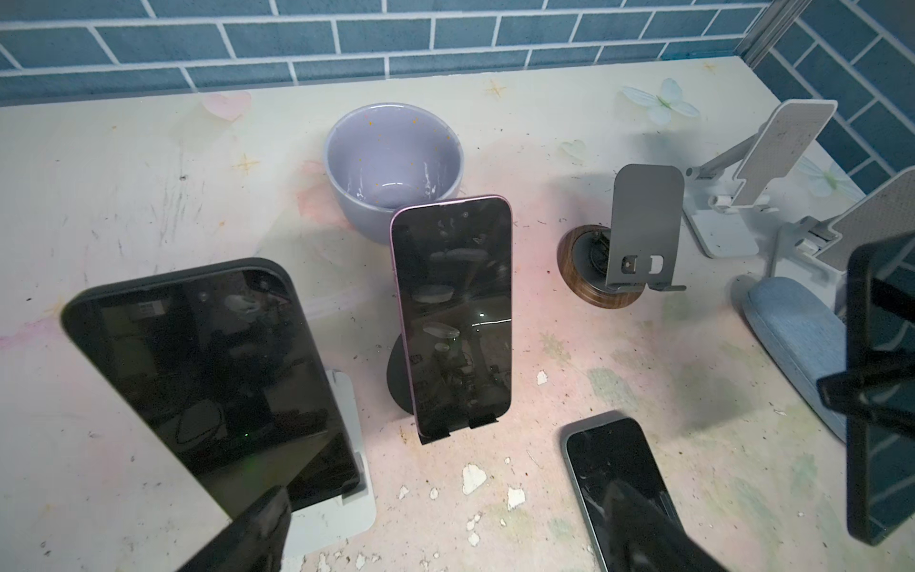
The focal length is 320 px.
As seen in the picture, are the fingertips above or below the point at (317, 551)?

Above.

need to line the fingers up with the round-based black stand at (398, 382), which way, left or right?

Left.

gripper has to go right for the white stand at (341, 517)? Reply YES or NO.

NO.

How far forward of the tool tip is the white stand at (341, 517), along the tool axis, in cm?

About 8.3 centimetres.

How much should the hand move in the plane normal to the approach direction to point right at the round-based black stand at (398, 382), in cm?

Left by 3.7 centimetres; down by 8.4 centimetres.

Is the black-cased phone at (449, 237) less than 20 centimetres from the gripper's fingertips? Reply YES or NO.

YES.

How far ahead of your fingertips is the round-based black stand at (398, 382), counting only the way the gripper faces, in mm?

About 158 millimetres.

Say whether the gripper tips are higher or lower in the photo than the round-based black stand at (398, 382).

Lower.

